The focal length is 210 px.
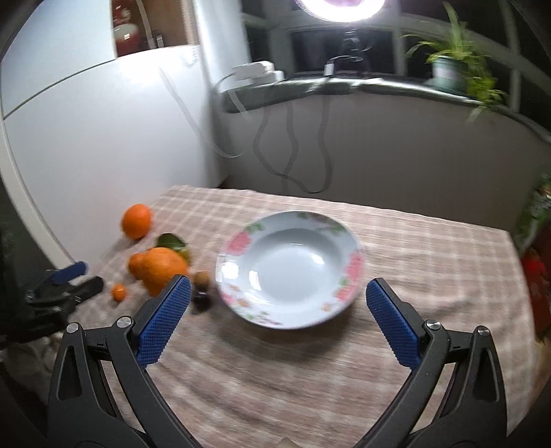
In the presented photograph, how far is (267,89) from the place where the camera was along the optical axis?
534mm

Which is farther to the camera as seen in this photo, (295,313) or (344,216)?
(344,216)

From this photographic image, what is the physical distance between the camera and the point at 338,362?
16.8cm

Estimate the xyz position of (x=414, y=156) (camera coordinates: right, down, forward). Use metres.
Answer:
(0.386, -0.171, 0.487)

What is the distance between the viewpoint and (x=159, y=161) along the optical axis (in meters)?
0.500

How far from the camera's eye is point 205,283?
25.7cm

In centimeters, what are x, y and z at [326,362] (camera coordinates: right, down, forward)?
(4.9, 14.2, 17.0)

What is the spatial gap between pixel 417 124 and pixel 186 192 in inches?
24.32

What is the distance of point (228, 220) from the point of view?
37.6 cm

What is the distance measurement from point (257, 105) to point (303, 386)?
2.139 ft

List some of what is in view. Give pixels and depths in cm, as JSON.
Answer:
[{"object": "floral plate", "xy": [289, 269], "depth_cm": 26.8}]

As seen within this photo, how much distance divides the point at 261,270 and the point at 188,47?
678 mm

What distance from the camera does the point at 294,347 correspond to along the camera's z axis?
189mm

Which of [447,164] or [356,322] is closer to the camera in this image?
[356,322]

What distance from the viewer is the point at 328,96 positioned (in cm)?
48.5

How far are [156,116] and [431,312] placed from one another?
2.251ft

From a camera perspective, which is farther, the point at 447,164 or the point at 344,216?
the point at 447,164

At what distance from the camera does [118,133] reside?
36.6 centimetres
